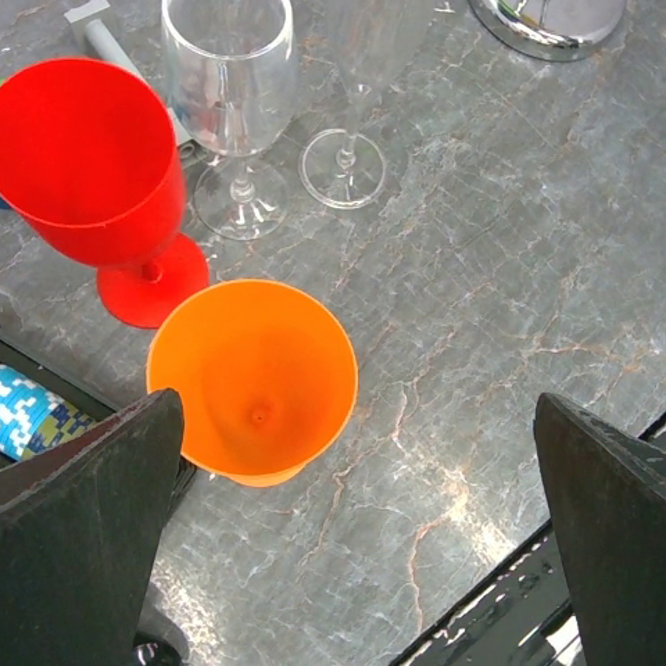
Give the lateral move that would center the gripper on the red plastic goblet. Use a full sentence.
The sideways correction needed to align the end effector with the red plastic goblet is 147 millimeters left.
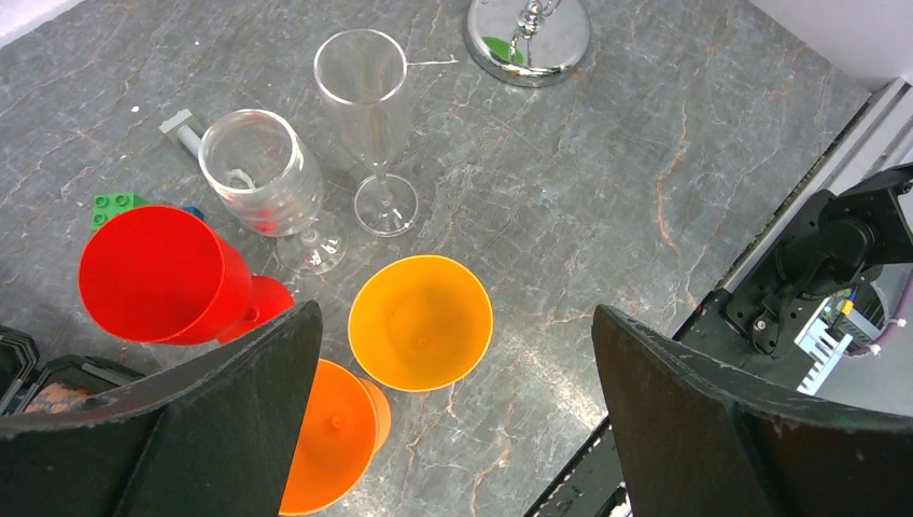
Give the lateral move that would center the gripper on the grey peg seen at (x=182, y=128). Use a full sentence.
The sideways correction needed to align the end effector with the grey peg seen at (x=182, y=128) is 269 millimeters left.
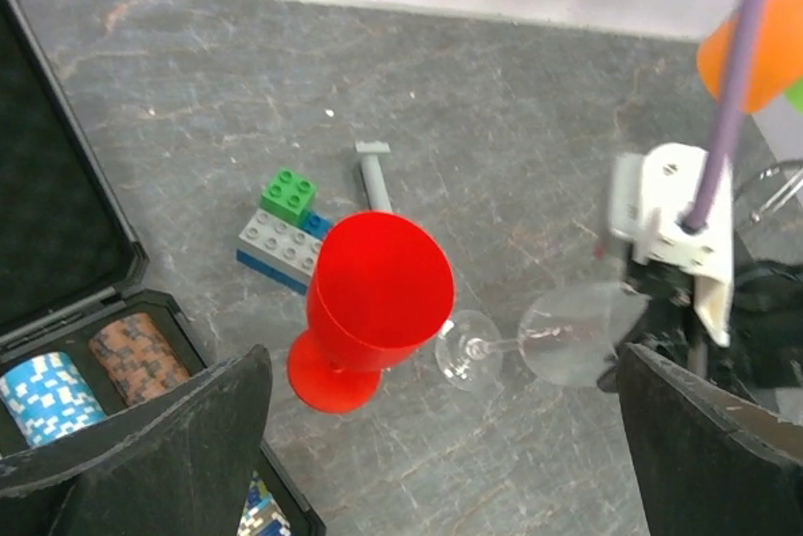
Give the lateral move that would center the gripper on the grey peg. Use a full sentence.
The sideways correction needed to align the end effector with the grey peg is 68 millimeters left.
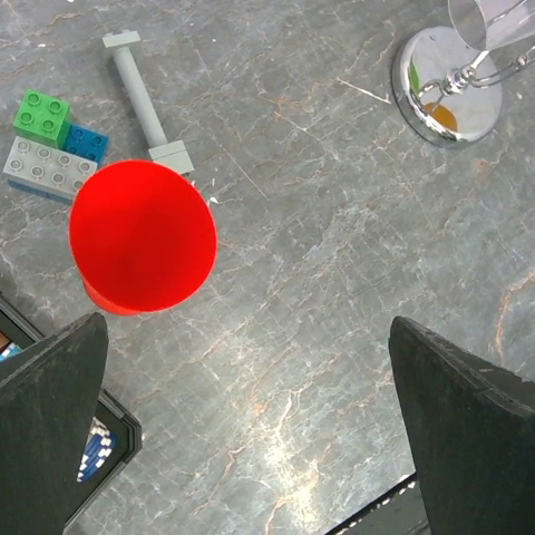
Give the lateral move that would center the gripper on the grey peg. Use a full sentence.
The sideways correction needed to align the end effector with the grey peg is 73 millimeters left.
